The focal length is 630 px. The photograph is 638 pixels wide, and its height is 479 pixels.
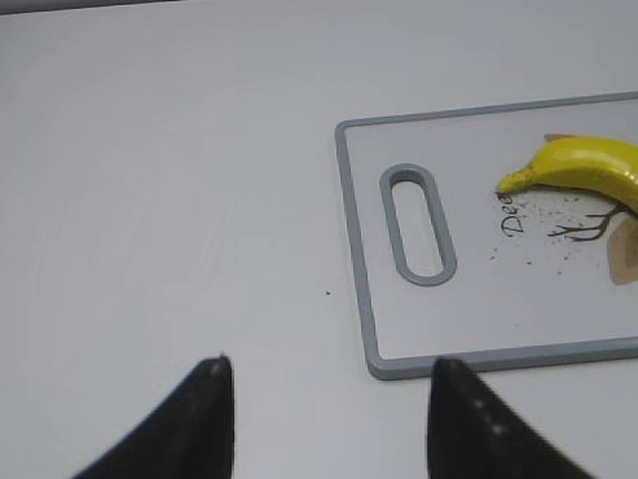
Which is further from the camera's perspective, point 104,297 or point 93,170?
point 93,170

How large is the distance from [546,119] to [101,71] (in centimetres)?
40.7

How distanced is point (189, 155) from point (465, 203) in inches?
8.85

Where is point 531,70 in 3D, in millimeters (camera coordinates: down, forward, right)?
(-147, 555, 185)

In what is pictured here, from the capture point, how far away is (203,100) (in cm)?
56.8

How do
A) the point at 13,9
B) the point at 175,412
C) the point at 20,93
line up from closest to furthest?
the point at 175,412
the point at 20,93
the point at 13,9

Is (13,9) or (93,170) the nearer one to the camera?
(93,170)

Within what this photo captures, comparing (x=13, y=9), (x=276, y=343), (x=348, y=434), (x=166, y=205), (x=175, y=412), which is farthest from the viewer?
(x=13, y=9)

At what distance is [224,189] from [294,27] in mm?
227

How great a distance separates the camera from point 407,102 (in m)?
0.542

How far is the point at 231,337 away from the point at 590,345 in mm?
217

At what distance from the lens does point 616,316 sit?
386mm

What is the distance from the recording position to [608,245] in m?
0.421

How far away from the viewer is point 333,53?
59.8 centimetres

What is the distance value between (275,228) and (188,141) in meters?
0.129

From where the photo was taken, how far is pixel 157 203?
48.8 centimetres

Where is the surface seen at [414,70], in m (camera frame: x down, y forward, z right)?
(-0.152, 0.570, 0.086)

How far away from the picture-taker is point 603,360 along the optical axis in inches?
14.75

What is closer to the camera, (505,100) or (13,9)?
(505,100)

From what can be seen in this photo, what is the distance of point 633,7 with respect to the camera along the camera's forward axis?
1.981 feet

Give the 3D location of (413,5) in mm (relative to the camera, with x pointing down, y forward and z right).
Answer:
(-234, 639, 95)

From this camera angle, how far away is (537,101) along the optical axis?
1.705 feet

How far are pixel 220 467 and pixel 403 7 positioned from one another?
60.6 cm
